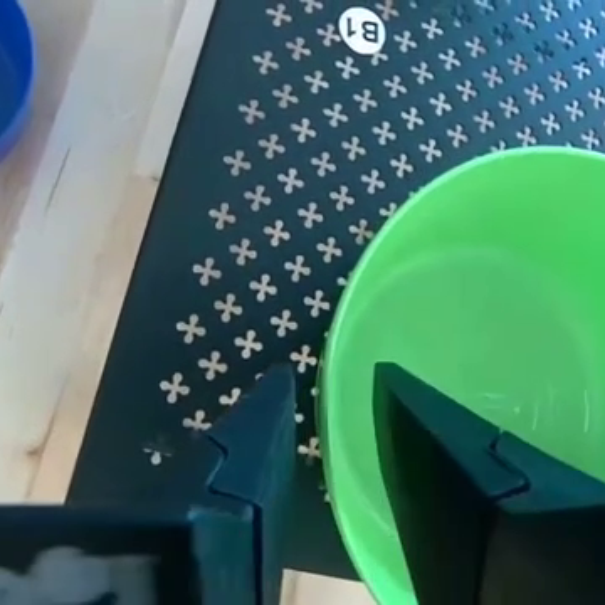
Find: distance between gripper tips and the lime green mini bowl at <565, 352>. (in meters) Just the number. 0.087
